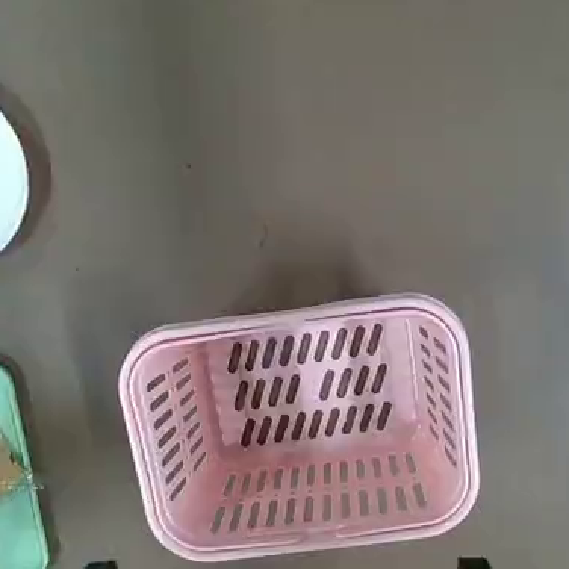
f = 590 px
Please tell me the depth of the pink basket as seen from the camera.
about 62 cm
In the real world, how wide is the pink basket?
about 28 cm
